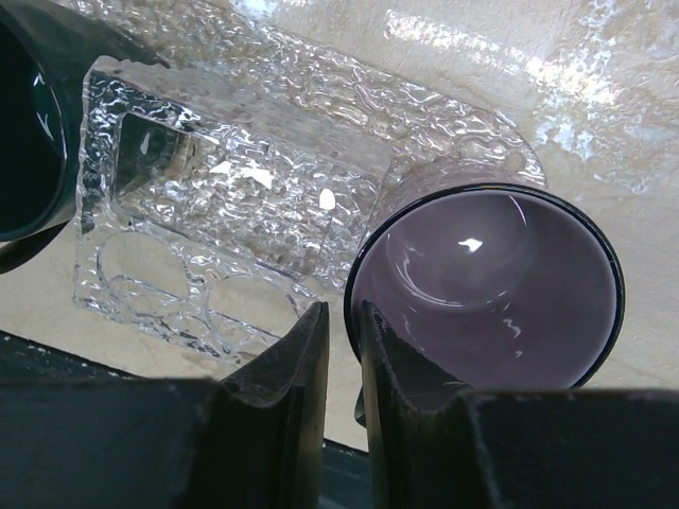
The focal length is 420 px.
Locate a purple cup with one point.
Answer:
(488, 287)

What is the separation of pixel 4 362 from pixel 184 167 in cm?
21.2

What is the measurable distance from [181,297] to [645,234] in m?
0.221

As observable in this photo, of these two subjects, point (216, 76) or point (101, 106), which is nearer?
point (101, 106)

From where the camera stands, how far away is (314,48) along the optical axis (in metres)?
0.197

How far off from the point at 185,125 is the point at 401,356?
0.330 feet

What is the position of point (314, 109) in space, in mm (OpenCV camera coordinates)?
(-17, -75, 207)

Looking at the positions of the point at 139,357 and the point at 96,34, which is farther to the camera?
the point at 139,357

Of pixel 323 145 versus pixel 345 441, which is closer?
pixel 323 145

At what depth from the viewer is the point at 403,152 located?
0.683ft

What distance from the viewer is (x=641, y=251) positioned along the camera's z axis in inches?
8.29

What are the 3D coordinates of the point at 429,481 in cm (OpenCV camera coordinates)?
(0.9, 2.3, 4.4)

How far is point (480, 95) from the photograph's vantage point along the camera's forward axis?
19.5 centimetres

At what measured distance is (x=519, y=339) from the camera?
0.165 m

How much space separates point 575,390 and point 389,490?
0.048 metres

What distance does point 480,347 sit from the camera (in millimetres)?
173

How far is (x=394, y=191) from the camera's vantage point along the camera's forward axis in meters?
0.204

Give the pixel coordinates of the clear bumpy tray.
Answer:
(234, 180)

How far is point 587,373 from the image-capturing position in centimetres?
13.7
